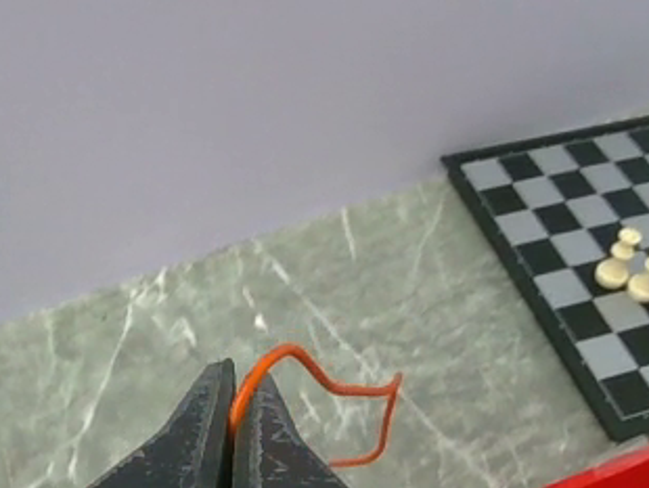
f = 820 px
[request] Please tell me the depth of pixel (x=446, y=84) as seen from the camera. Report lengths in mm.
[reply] 734 millimetres
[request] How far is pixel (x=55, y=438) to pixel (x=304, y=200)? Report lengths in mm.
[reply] 301 millimetres
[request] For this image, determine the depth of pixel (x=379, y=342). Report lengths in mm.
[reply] 672 millimetres
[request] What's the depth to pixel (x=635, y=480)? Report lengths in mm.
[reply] 542 millimetres
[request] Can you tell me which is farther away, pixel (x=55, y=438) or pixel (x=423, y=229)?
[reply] pixel (x=423, y=229)
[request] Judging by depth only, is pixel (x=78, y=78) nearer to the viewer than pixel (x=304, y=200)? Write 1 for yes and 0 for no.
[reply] 1
